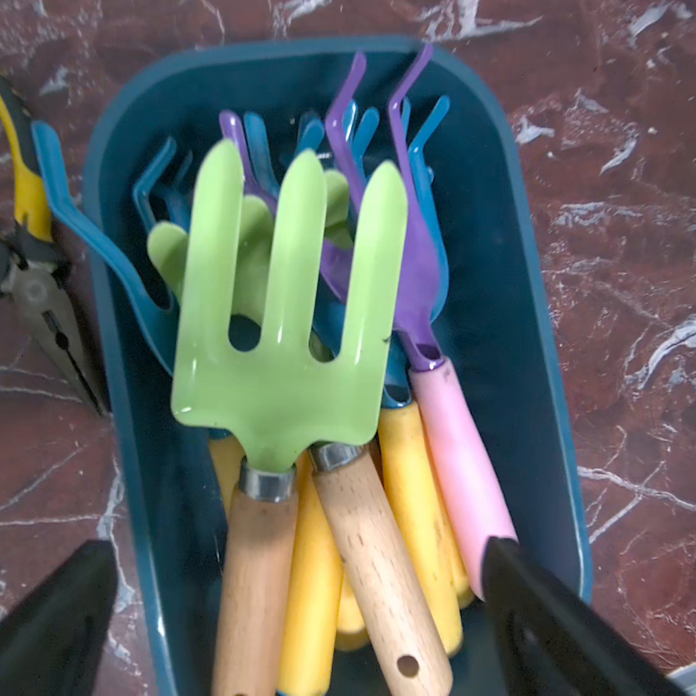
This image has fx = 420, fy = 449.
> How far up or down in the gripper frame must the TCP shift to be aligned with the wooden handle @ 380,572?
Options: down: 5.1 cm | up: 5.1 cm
down: 5.1 cm
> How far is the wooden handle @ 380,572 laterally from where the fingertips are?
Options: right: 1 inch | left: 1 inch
right: 1 inch
